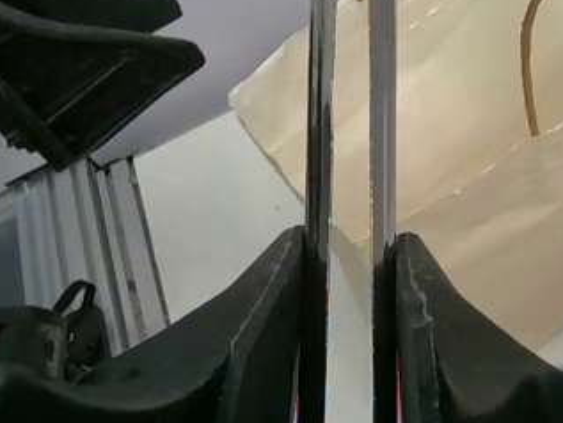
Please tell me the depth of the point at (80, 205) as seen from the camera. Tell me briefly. 82.2 centimeters from the camera.
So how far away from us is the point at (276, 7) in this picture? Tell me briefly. 76.8 centimeters or so.
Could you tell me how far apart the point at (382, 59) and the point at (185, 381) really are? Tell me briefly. They're about 9.0 centimeters apart.
